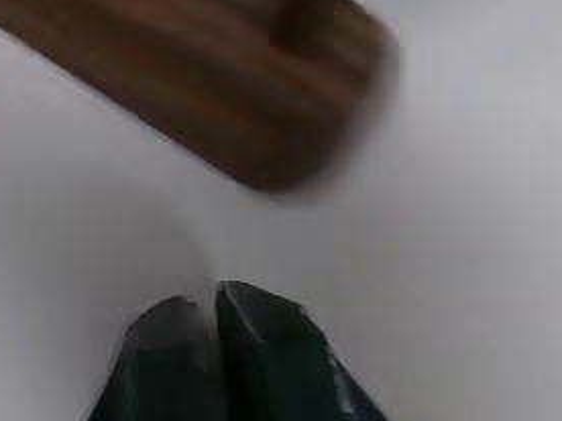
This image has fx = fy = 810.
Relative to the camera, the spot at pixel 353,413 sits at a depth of 6.9 cm.
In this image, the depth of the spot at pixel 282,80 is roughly 11.8 cm.
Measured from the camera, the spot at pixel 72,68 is 12.0 cm away.
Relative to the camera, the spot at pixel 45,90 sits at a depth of 11.6 cm.
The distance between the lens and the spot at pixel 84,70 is 11.9 cm.
